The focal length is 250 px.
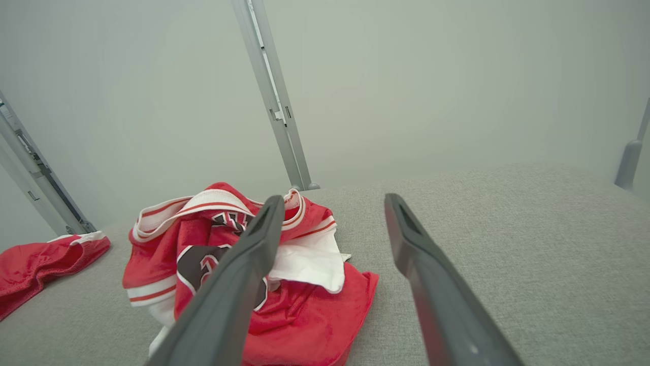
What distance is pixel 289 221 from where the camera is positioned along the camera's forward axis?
274mm

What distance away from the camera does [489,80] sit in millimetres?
637

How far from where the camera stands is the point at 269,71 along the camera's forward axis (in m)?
0.713

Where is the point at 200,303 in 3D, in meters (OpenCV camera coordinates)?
(-0.031, 0.030, 0.061)

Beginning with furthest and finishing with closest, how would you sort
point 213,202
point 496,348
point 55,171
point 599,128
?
1. point 55,171
2. point 599,128
3. point 213,202
4. point 496,348

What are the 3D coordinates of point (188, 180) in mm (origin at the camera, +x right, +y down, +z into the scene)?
(-499, -5, 911)

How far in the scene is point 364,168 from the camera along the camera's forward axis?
2.623 ft

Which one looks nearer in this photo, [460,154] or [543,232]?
[543,232]

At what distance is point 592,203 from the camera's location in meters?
0.307

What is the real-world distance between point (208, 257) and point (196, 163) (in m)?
0.753

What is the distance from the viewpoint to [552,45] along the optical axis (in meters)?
0.583

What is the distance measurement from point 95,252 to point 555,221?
71.5 centimetres

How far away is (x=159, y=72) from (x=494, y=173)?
0.915m

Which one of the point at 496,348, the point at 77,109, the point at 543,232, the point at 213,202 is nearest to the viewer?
the point at 496,348

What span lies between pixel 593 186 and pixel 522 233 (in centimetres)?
17.0

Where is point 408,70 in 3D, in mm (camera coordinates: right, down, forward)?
(220, -294, 656)

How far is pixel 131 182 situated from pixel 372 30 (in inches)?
39.39

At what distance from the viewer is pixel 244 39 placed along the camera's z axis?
681 mm

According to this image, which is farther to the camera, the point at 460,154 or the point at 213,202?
the point at 460,154

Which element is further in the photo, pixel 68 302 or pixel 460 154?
pixel 460 154

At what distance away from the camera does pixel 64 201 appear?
1.004 metres

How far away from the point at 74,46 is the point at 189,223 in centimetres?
95.2

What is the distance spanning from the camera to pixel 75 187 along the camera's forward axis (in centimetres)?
99.7
